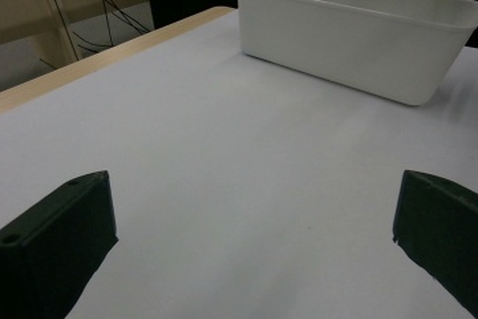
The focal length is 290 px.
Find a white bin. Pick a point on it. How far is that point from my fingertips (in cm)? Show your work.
Where the fingertips would meet: pixel (255, 178), depth ≈ 11.4 cm
White bin: pixel (383, 45), depth ≈ 31.5 cm
Ahead = object depth − fingertip depth = 31.5 − 11.4 = 20.1 cm
Right of the fingertips ≈ 15.8 cm
Down from the fingertips ≈ -13.3 cm
Distance = √(ahead² + right² + down²) = √(20.1² + 15.8² + (-13.3)²) = 28.8 cm
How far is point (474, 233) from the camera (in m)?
0.062
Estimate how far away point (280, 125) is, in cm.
32.1
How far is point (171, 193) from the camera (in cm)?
25.0
